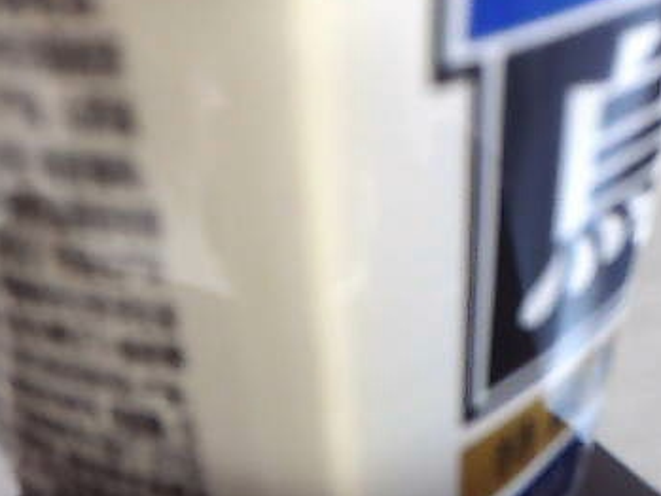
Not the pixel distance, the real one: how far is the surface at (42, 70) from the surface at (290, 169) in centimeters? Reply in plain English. About 1.5 cm apart.
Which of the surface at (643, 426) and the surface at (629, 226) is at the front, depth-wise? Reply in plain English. The surface at (629, 226).
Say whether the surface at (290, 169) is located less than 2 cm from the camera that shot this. No
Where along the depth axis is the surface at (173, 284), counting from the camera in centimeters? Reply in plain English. Close to 5.2 cm.
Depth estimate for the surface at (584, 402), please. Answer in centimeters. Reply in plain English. Close to 7.0 cm.
